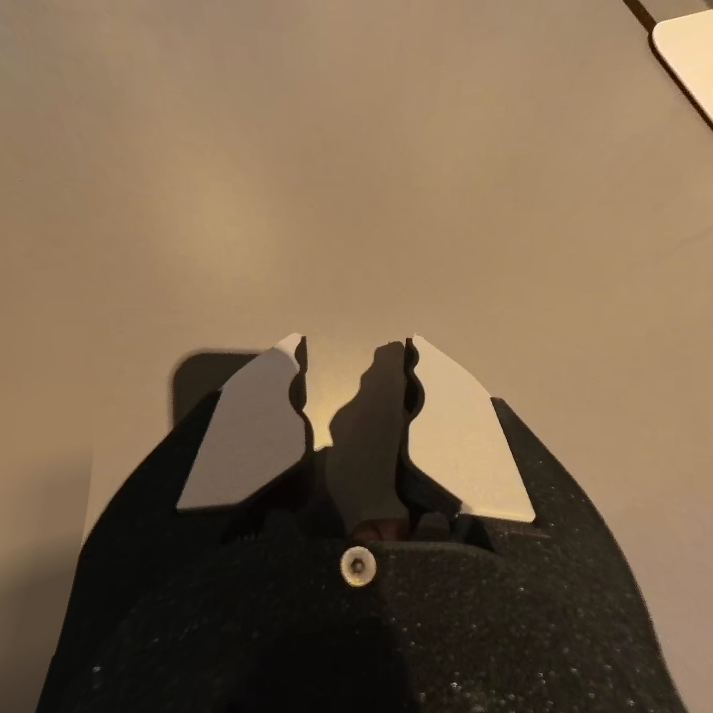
Operator: depth of the spot at x=407, y=58
Roughly is fine.
Robot: 21 centimetres
Operator: Give me the direct distance from the spot at x=453, y=72 to the spot at x=219, y=27. Roughly is fine.
Robot: 15 centimetres
Operator: Find the distance between the spot at x=453, y=72 and the camera. Roughly is fine.
Robot: 21 centimetres
Operator: What is the distance between the camera and the spot at x=481, y=462? Roughly is fine.
Robot: 7 centimetres
